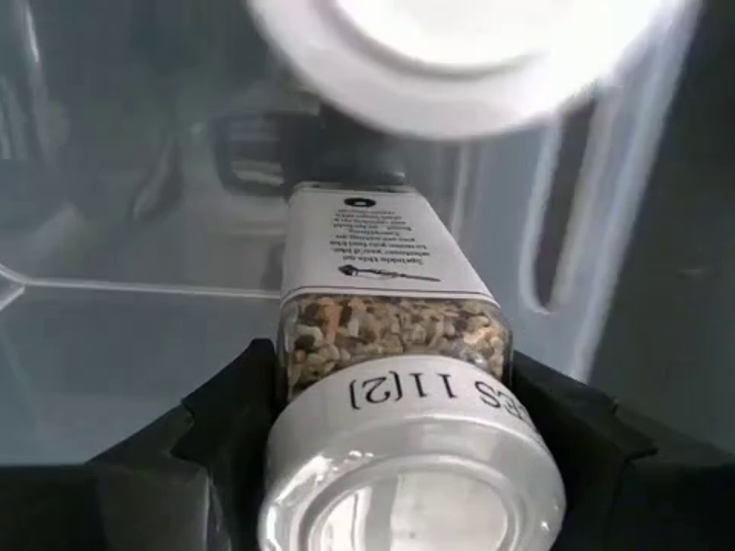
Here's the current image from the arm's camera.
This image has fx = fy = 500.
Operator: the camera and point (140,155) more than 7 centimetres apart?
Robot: Yes.
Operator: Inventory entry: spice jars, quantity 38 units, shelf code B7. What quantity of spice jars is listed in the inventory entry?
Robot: 38 units
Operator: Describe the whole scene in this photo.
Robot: A dark gripper holds a clear jar of mixed seeds or seasoning with a pale lid and a white printed label, seen upside down. Another round white object is at the top of the view. Behind them is a translucent plastic bin or tray with a slot in its side.
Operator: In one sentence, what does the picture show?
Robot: A dark gripper is holding a pale-lidded jar of seed-like seasoning over or inside a translucent plastic container.
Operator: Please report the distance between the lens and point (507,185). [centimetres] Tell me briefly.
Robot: I'd say 16.7 centimetres.
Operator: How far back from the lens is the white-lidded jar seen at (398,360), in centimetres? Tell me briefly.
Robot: 7.1 centimetres.
